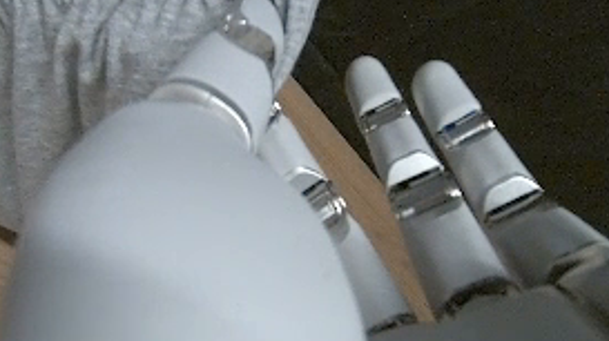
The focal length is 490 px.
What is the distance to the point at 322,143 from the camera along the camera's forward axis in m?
0.68

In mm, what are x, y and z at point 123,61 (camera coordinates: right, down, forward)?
(-53, -29, 140)

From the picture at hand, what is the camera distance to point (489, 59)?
57.7cm

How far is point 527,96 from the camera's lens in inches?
23.77

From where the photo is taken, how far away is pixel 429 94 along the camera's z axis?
0.485 feet

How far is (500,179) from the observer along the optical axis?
0.388ft

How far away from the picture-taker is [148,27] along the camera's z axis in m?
0.14

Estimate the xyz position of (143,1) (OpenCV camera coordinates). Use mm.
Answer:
(-48, -45, 144)

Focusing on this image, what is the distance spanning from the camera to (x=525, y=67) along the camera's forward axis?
0.58 metres

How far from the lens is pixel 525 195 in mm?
115

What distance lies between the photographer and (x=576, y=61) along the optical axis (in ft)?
1.84
